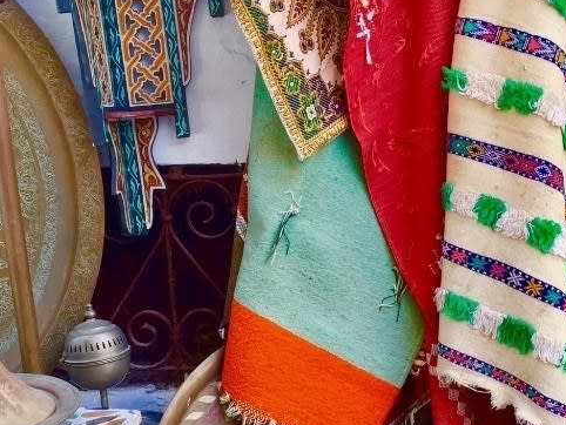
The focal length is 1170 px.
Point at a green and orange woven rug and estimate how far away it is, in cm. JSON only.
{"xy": [314, 299], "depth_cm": 209.3}
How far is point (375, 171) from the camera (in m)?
2.072
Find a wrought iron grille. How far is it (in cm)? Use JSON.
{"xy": [172, 270], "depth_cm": 241.6}
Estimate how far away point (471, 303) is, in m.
2.037
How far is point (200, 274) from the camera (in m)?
2.423
